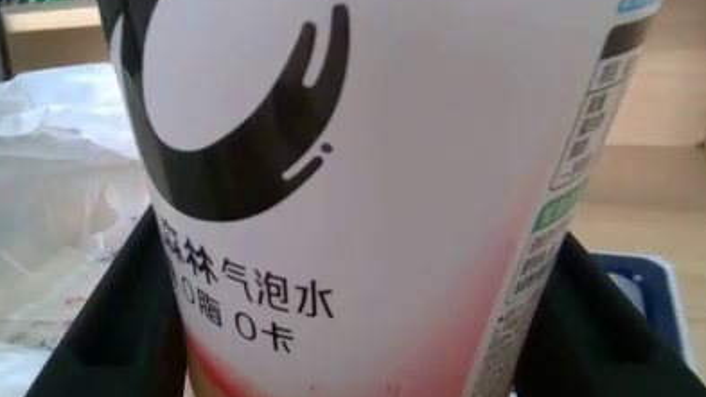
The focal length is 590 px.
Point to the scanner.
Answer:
(644, 291)

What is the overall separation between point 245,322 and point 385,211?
26 mm

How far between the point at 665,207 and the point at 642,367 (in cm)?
43.7

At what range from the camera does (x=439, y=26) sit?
55 millimetres

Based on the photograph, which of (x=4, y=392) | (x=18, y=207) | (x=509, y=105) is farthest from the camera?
(x=18, y=207)

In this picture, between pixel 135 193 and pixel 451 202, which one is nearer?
pixel 451 202

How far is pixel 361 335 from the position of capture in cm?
7.3

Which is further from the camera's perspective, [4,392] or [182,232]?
[4,392]

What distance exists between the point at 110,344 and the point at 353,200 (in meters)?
0.044

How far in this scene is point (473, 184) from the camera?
6.4 cm

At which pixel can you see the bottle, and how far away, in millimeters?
(358,155), 61 millimeters

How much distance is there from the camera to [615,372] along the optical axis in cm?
8.0

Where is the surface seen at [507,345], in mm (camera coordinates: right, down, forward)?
(21, 21, 84)

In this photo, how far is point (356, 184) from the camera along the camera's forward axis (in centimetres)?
6.3

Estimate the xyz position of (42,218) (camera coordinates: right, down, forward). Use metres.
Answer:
(-0.262, 0.017, 0.474)

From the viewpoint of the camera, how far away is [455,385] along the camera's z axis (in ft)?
0.267

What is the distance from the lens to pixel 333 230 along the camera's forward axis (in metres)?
0.066

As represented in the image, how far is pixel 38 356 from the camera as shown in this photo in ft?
1.025
